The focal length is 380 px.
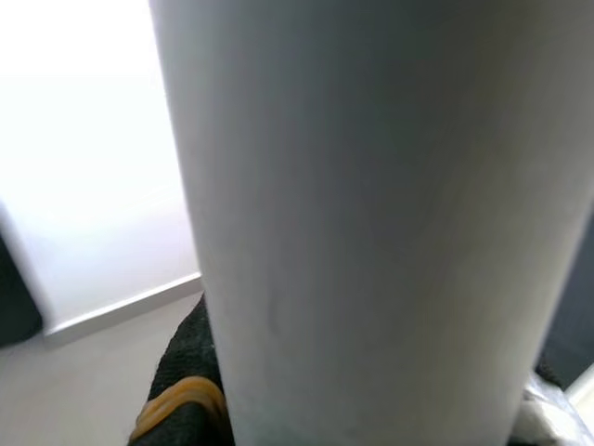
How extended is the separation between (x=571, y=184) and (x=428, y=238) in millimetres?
18

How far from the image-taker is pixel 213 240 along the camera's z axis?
0.184ft

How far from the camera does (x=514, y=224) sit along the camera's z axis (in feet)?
0.147

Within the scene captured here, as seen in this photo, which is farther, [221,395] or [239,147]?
[221,395]

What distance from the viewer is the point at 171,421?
0.207 feet

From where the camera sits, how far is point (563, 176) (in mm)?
44

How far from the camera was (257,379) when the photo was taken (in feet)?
0.198

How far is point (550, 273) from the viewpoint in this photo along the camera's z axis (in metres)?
0.051

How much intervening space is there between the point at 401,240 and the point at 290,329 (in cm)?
2.0

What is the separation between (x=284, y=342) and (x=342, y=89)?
36mm

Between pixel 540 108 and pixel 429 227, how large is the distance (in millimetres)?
17

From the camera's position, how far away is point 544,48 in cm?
3.8

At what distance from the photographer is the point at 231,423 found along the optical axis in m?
0.067

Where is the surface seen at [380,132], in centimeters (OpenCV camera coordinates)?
(0.9, -1.0, 4.1)

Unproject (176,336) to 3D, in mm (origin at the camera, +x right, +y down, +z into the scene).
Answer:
(-24, 23, 74)

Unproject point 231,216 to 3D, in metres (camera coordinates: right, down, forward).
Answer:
(-0.009, -0.001, 0.052)

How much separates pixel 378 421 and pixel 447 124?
4.5 cm

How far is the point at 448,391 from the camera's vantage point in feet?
0.181

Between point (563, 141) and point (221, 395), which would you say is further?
point (221, 395)

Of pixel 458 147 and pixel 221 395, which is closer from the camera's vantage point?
pixel 458 147
